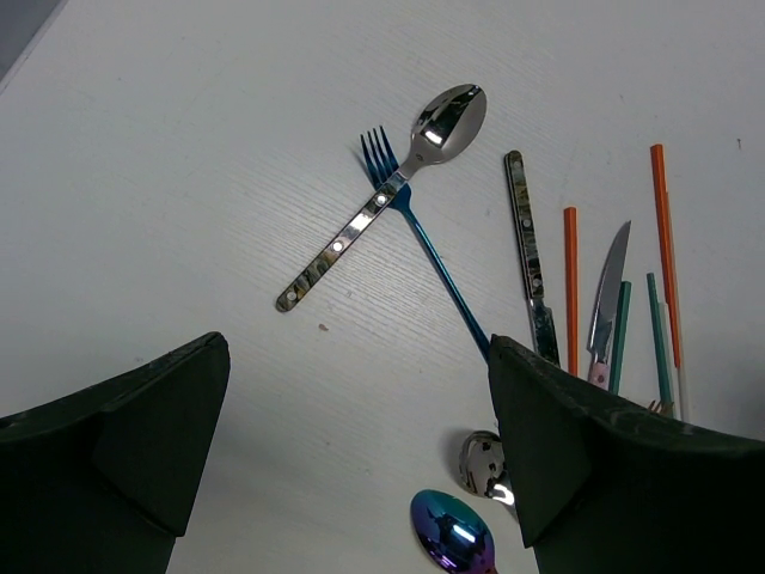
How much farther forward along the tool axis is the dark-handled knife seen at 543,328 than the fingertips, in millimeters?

126 mm

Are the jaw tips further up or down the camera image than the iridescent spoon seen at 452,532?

up

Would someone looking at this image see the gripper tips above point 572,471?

yes

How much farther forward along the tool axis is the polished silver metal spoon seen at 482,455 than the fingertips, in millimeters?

36 mm

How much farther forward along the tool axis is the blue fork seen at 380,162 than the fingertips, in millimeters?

208 mm

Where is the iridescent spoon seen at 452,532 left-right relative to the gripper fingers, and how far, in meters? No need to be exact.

0.06 m right

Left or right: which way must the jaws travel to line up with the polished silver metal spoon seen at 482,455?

right

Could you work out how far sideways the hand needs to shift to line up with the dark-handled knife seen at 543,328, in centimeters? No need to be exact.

14 cm right

